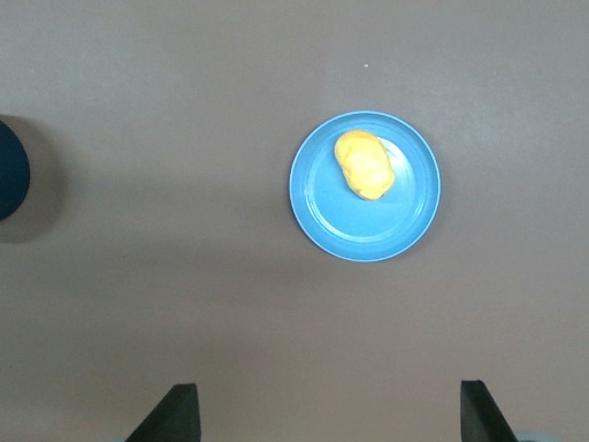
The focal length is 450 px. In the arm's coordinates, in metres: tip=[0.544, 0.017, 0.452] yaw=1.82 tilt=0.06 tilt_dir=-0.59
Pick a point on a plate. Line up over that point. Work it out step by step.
Plate: at (379, 227)
Where the gripper would land: (362, 220)
Offset right in the image: about 0.022 m
Offset up in the image: about -0.010 m
Image right, in the arm's axes = (cos(yaw), sin(yaw)) = (cos(1.82), sin(1.82)) = (-0.247, 0.969)
Image up, in the arm's axes = (-sin(yaw), cos(yaw)) = (-0.969, -0.247)
Move = offset right * image right + offset up * image up = 0.022 * (-0.247, 0.969) + (-0.010) * (-0.969, -0.247) = (0.004, 0.024) m
Goal = tip + move = (0.544, 0.017) + (0.004, 0.024) = (0.548, 0.041) m
Distance to move = sqrt(0.004^2 + 0.024^2) = 0.024 m
Lined up already (within 0.02 m)? 0.024 >= 0.02, so no
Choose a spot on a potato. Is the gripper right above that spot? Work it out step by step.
Potato: at (365, 164)
Where the gripper would land: (362, 220)
Offset right in the image: about 0.005 m
Offset up in the image: about 0.076 m
Image right, in the arm's axes = (cos(yaw), sin(yaw)) = (cos(1.82), sin(1.82)) = (-0.247, 0.969)
Image up, in the arm's axes = (-sin(yaw), cos(yaw)) = (-0.969, -0.247)
Move = offset right * image right + offset up * image up = 0.005 * (-0.247, 0.969) + 0.076 * (-0.969, -0.247) = (-0.075, -0.014) m
Goal = tip + move = (0.544, 0.017) + (-0.075, -0.014) = (0.469, 0.003) m
Distance to move = sqrt((-0.075)^2 + (-0.014)^2) = 0.076 m
Lined up (within 0.02 m)? 0.076 >= 0.02, so no
